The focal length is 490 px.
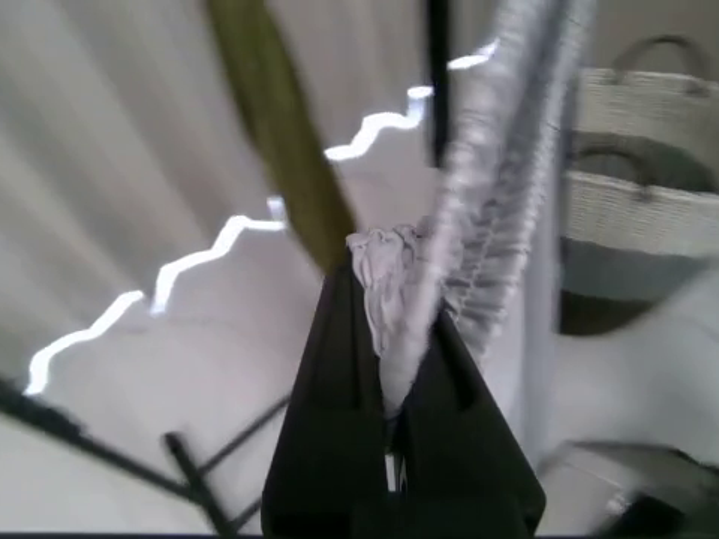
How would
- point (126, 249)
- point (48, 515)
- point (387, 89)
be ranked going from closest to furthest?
1. point (48, 515)
2. point (126, 249)
3. point (387, 89)

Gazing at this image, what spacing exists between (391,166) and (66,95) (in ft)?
3.07

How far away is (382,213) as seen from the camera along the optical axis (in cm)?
144.0

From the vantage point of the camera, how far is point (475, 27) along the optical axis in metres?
1.69

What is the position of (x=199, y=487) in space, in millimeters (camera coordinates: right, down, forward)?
(-341, 467, 1018)

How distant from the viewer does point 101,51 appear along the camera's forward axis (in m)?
0.97

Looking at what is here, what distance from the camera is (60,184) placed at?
41.48 inches

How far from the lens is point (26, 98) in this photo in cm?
91.6

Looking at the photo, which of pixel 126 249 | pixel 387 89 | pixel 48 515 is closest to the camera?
pixel 48 515

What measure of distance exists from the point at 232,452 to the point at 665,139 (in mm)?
1106

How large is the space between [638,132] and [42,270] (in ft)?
4.46

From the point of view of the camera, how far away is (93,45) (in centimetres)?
95.1

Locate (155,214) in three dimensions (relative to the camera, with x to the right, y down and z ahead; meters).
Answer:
(-0.546, -0.146, 1.269)

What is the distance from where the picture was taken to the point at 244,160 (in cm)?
135.5

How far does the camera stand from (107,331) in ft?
4.33

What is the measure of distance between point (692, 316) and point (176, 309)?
1.27 metres

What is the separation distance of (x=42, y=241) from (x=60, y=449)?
1.653 feet

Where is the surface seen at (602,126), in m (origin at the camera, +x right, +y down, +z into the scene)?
(0.495, -0.292, 1.022)

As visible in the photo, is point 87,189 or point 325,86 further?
point 325,86

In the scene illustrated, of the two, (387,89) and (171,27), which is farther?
(387,89)

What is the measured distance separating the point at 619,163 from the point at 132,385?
1251 millimetres

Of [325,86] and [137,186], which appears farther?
[325,86]

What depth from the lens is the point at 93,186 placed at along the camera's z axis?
1.11m
